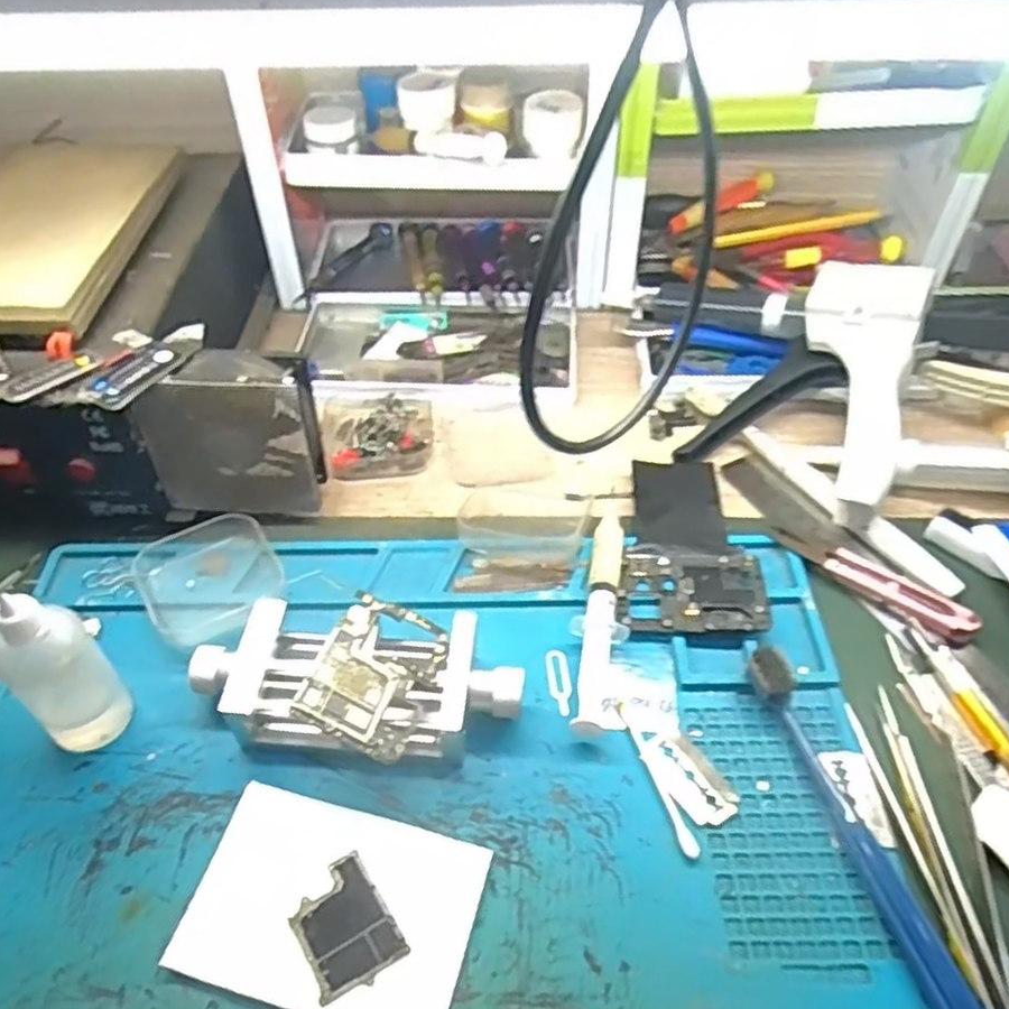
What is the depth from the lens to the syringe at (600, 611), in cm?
36.6
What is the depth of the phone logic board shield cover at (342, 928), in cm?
28.8
